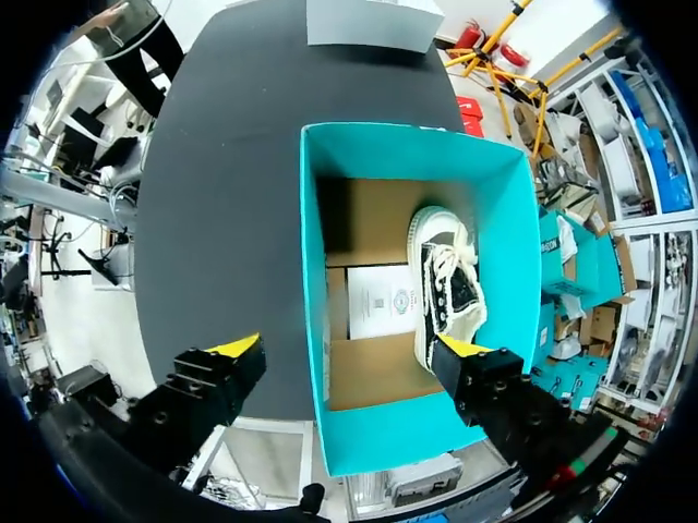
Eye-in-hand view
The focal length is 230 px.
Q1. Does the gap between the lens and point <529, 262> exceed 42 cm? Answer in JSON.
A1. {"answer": false}

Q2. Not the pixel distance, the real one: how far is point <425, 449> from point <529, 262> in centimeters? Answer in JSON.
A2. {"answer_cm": 28.8}

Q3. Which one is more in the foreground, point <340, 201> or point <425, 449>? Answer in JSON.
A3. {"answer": "point <425, 449>"}

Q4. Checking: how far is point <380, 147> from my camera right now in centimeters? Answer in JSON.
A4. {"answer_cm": 24.4}

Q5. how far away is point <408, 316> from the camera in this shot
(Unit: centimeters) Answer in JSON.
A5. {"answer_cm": 35.8}

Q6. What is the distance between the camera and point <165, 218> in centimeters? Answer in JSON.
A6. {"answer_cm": 31.3}

